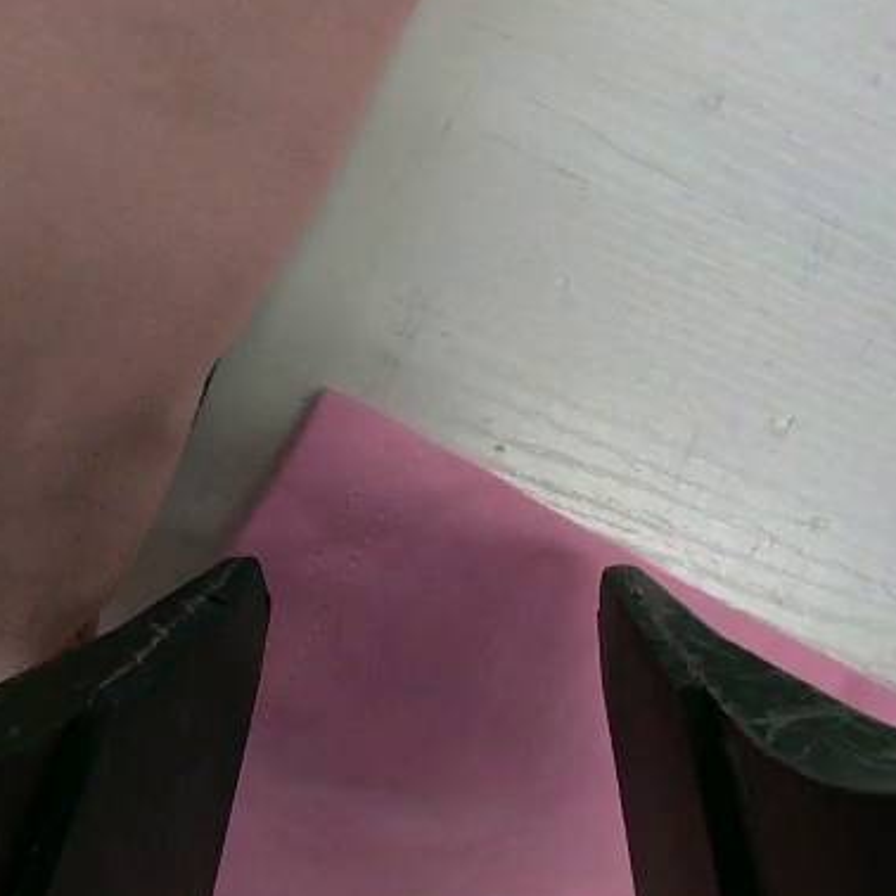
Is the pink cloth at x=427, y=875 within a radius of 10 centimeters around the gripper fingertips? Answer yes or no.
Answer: yes
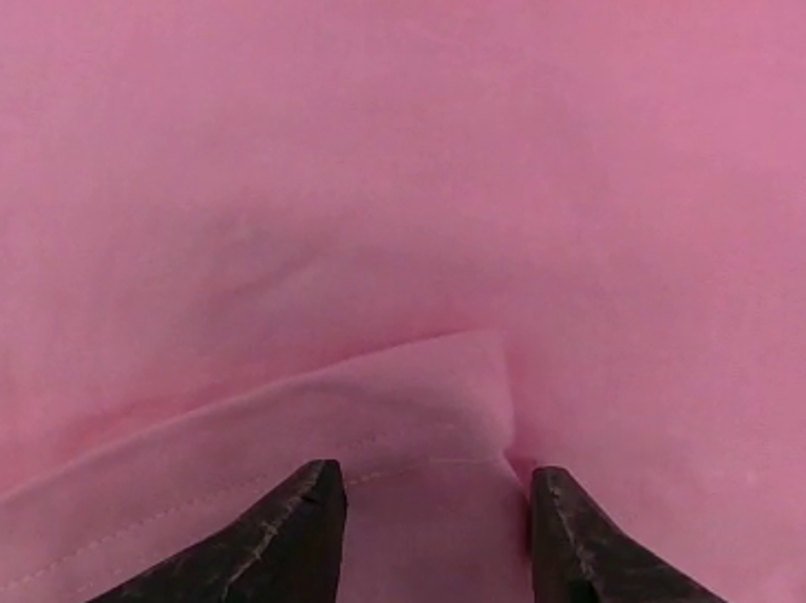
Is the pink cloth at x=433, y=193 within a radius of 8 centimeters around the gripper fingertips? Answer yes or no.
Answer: yes
